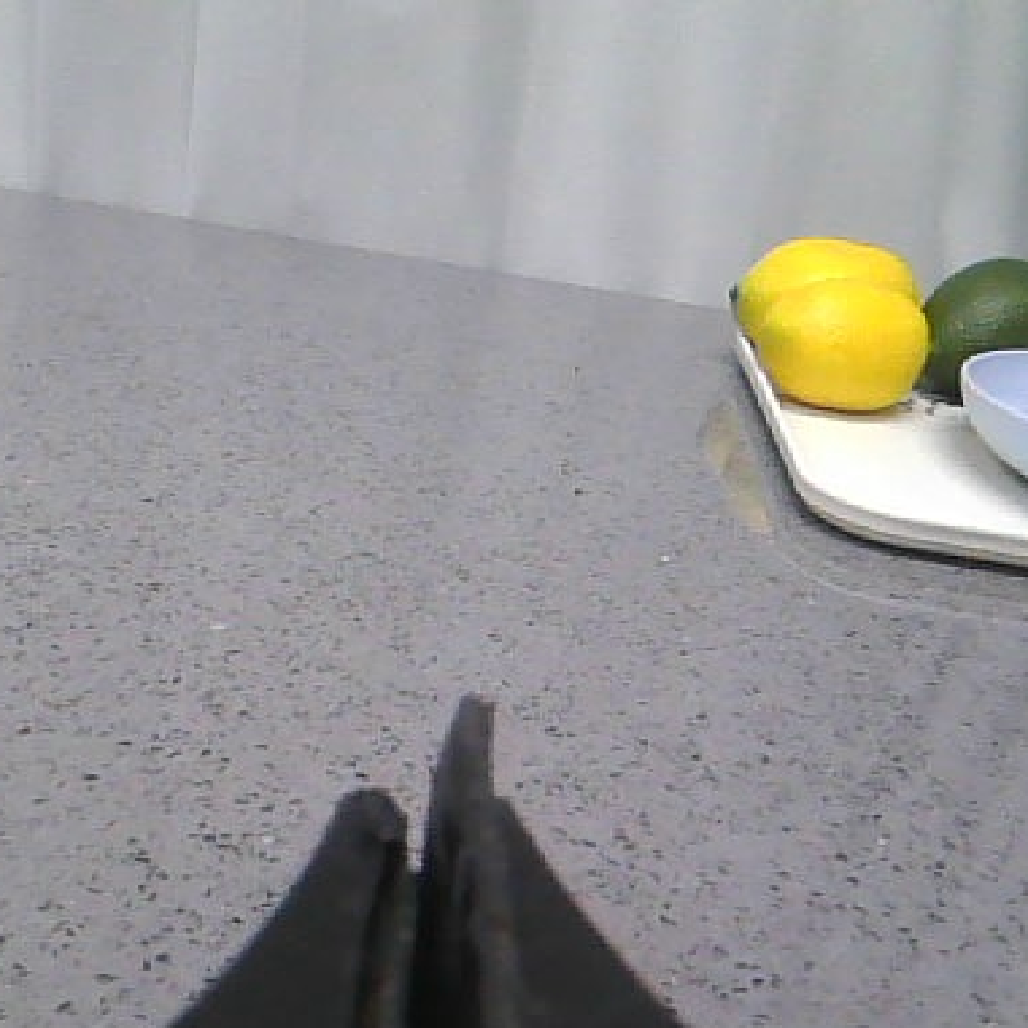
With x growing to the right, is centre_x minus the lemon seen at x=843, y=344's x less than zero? Yes.
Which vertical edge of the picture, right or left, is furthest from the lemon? Left.
